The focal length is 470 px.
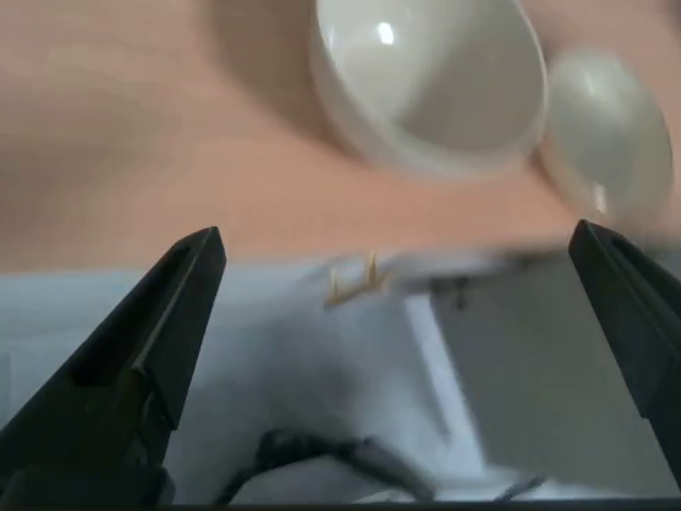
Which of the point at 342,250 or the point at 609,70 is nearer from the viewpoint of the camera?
the point at 342,250

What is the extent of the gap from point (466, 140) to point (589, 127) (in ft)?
0.497

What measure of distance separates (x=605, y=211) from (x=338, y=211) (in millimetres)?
202

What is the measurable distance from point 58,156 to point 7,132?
20 mm

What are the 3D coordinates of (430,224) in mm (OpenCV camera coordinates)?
(51, -18, 264)

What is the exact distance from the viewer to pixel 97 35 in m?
0.223

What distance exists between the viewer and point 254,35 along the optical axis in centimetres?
25.8

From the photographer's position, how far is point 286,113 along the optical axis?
250 millimetres

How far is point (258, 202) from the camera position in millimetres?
229

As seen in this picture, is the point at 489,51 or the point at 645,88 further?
the point at 645,88

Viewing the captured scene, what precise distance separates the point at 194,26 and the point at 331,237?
0.423 ft

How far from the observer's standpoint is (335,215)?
0.796 ft

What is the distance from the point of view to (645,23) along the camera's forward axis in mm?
444

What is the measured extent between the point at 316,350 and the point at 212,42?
793 millimetres

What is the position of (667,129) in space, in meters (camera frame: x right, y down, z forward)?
(0.266, -0.103, 0.366)

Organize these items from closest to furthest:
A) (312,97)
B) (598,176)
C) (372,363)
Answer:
1. (312,97)
2. (598,176)
3. (372,363)

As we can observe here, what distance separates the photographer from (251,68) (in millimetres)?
250

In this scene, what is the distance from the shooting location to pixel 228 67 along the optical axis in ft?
0.804

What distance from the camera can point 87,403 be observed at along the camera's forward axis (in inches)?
2.93

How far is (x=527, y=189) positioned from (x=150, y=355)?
0.899 feet

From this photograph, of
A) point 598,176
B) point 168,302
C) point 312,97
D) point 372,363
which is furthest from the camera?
point 372,363

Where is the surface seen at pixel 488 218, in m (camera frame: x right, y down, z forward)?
(0.090, -0.022, 0.282)

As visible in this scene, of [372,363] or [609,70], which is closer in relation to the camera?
[609,70]
